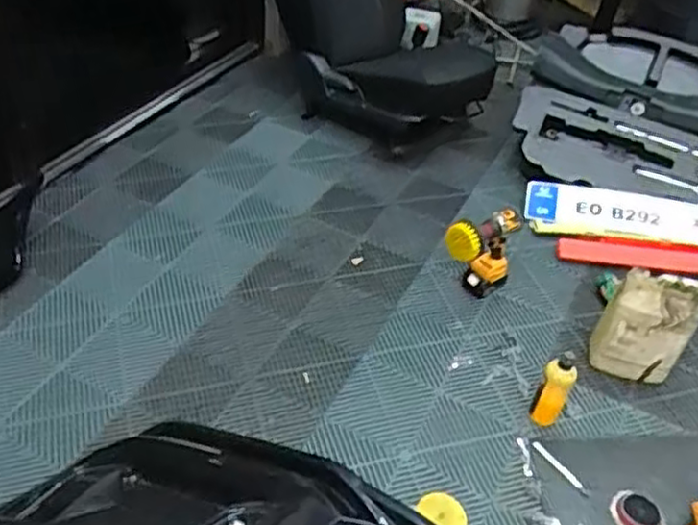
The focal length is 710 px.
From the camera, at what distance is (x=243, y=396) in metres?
1.62

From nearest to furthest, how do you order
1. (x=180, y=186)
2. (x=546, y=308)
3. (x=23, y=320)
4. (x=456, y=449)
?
1. (x=456, y=449)
2. (x=23, y=320)
3. (x=546, y=308)
4. (x=180, y=186)

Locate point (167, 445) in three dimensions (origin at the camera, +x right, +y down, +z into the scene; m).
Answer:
(-0.293, 0.296, 1.144)

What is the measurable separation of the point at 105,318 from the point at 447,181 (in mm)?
1139

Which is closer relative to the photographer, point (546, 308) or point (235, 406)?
point (235, 406)

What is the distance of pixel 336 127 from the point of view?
240.3cm

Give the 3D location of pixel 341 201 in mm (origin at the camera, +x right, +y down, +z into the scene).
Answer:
(-24, -186, 2162)

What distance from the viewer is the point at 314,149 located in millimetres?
2360

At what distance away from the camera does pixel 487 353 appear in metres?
1.76

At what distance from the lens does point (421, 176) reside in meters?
2.30

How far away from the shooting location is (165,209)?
2.05 meters

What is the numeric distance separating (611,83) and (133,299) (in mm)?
1649

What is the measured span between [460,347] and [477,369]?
2.77 inches

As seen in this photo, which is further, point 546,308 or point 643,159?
point 643,159

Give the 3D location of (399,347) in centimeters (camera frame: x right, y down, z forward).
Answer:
(12.3, 20.7, 174.4)

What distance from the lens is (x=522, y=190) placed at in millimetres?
2262

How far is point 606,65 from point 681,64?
0.23 metres

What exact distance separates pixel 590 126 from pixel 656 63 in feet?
1.13

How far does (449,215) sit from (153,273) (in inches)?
34.84

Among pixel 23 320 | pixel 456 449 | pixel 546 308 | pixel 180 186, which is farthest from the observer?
pixel 180 186

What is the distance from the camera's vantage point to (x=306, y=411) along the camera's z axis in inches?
63.23

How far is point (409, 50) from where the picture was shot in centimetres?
259.7

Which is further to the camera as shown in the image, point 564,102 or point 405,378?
point 564,102
